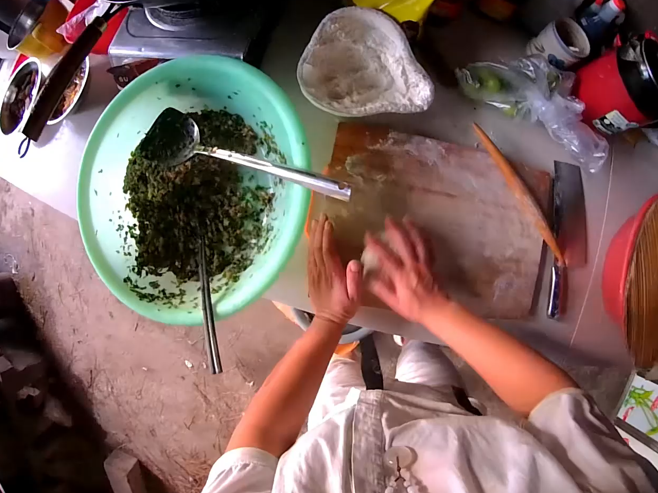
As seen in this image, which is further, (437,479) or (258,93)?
(258,93)

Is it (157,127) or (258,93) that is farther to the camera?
(157,127)

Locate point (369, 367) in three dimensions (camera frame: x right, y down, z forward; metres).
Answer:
(0.063, 0.203, 0.512)

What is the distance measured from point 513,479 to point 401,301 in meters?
0.29

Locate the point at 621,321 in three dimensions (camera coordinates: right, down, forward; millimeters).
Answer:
(520, 151, 397)

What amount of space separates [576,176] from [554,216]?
0.11 m

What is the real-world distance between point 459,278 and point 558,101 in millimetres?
348

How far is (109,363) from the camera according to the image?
135.7 centimetres

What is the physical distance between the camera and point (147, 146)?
1.477ft

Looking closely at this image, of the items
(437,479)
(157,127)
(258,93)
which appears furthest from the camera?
(157,127)

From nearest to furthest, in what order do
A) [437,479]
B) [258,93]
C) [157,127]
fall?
[437,479] → [258,93] → [157,127]

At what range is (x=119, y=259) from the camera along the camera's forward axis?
442 mm

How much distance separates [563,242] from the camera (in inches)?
20.41

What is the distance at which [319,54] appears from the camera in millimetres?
419

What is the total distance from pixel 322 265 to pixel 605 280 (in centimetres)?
60.5

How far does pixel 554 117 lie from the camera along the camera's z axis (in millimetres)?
400

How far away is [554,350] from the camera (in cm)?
54.4

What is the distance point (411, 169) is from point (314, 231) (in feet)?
0.60

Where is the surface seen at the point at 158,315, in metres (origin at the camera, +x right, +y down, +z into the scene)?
(-0.239, 0.098, 0.400)

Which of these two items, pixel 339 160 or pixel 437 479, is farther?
pixel 339 160

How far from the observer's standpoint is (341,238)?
0.50 meters

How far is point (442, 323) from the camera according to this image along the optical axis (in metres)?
0.41

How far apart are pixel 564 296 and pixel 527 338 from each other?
0.11 metres
